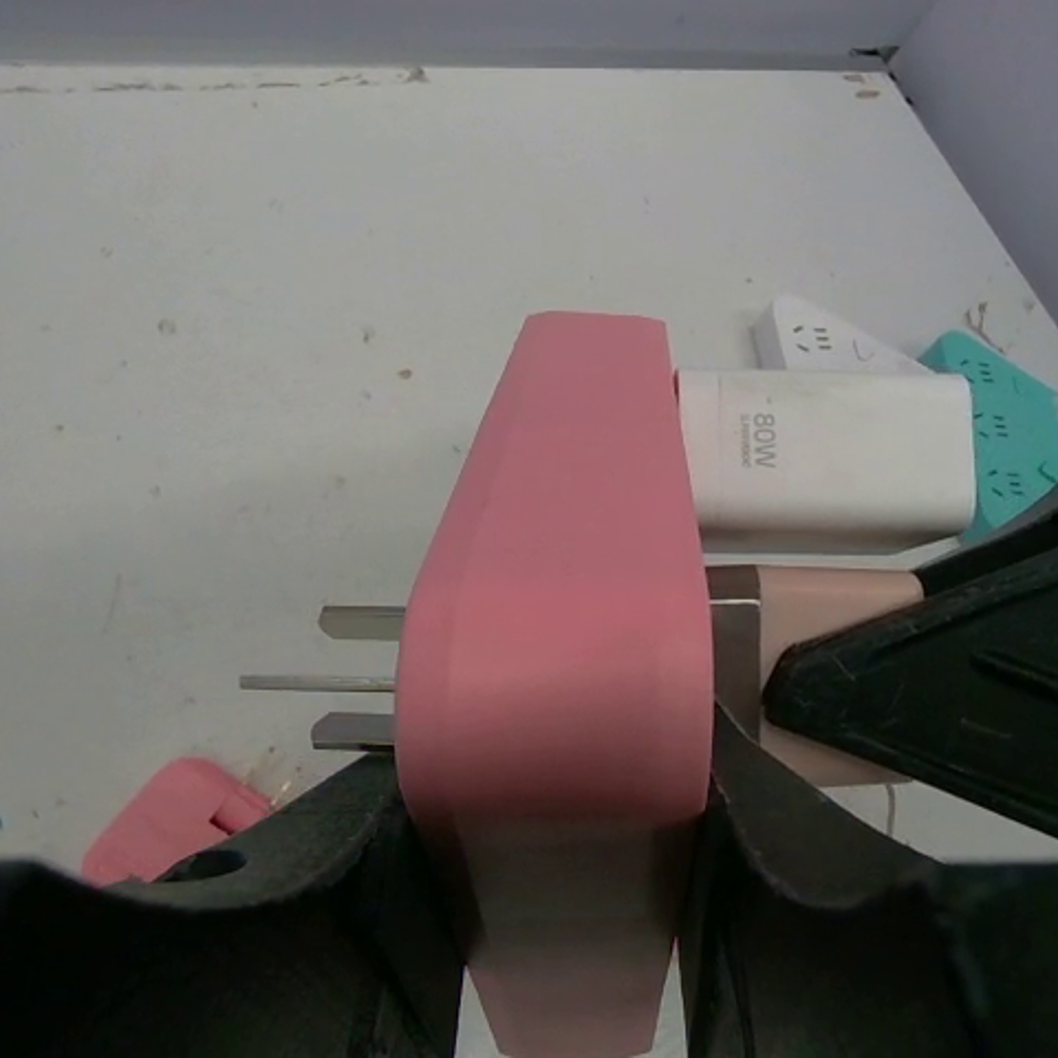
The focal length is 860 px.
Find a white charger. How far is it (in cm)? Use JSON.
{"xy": [838, 461], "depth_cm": 15.6}
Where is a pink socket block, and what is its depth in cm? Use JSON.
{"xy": [554, 704], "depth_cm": 8.2}
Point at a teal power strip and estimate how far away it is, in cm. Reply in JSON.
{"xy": [1034, 435], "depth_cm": 55.0}
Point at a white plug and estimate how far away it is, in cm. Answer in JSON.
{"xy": [799, 336], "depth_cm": 50.9}
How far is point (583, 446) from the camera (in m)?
0.118
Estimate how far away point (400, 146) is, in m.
0.486
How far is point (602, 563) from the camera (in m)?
0.091
